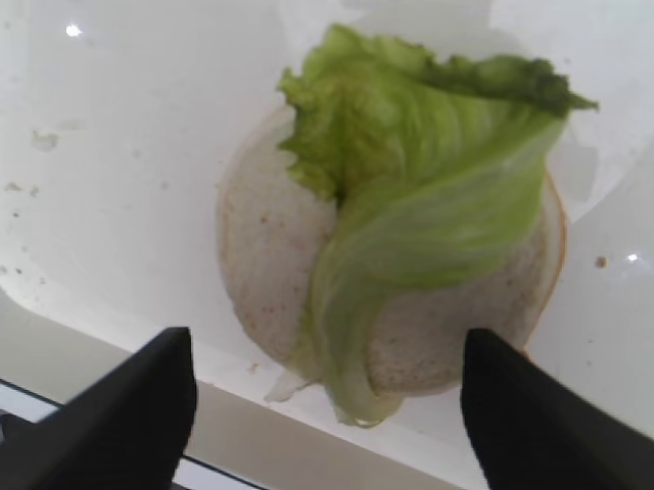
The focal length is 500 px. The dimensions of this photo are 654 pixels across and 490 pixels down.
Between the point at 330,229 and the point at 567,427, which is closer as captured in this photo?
the point at 567,427

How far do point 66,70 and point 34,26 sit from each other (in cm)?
1.4

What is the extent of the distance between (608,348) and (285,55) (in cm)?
12.4

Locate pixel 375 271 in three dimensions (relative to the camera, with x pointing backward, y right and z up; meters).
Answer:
(-0.110, 0.010, -0.009)

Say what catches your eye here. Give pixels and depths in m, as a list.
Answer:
- light green lettuce (429, 204): 0.101 m
- metal tray (133, 154): 0.148 m

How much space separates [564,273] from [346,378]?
6.7cm

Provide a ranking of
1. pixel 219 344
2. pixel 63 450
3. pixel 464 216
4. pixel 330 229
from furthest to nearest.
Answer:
pixel 219 344
pixel 330 229
pixel 464 216
pixel 63 450

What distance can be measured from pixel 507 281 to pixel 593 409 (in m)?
0.05

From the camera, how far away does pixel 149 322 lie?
0.18m

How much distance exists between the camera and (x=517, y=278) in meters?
0.13

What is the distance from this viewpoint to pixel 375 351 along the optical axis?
0.15 m

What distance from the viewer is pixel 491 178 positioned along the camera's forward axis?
0.10 metres

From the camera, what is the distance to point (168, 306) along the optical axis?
0.17m

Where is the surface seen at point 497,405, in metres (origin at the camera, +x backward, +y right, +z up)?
(-0.098, 0.033, -0.035)

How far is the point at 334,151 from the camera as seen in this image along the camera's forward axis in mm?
118

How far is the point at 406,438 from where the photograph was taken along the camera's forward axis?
17.9 cm

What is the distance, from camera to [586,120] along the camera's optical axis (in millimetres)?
121

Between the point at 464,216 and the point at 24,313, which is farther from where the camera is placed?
the point at 24,313
